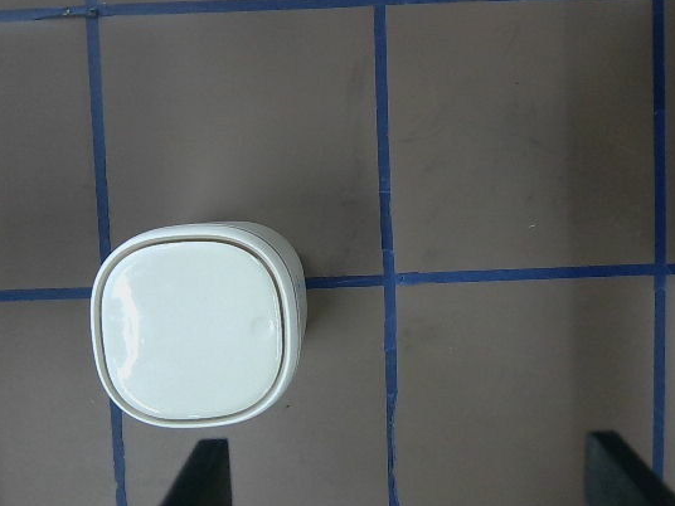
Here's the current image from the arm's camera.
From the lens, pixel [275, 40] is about 483 mm away.
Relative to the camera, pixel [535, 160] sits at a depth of 486 mm.
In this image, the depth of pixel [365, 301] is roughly 506 mm.
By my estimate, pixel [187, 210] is 503 mm from the camera.
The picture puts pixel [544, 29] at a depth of 473 mm.
